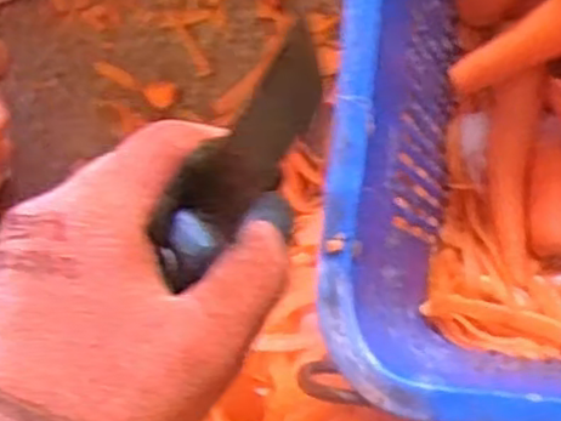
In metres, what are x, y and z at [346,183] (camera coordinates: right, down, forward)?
(0.037, -0.014, 0.474)

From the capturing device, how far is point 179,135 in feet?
0.892

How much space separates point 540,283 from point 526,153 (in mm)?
106

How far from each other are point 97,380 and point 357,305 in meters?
0.247

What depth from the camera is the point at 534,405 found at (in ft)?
1.405

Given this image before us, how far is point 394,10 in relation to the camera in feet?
1.682

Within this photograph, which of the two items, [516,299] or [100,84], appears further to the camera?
[100,84]

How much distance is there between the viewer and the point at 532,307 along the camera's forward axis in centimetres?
63.7

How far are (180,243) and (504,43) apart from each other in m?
0.413

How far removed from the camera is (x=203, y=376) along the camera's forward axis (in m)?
0.251

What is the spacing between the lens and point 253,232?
10.57 inches

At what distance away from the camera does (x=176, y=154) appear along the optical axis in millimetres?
267

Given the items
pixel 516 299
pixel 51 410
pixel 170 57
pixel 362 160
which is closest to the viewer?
pixel 51 410

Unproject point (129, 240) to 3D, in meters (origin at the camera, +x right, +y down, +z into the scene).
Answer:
(-0.042, 0.009, 0.252)

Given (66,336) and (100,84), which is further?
(100,84)

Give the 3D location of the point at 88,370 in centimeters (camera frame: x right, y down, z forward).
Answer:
(-5.3, 4.5, 24.4)

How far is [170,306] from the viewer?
253 mm

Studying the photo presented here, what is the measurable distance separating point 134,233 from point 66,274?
2.2 centimetres

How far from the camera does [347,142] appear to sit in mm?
478

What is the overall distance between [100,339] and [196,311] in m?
0.027

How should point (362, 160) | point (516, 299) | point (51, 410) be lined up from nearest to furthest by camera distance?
point (51, 410) → point (362, 160) → point (516, 299)

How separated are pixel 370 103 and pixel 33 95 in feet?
1.619
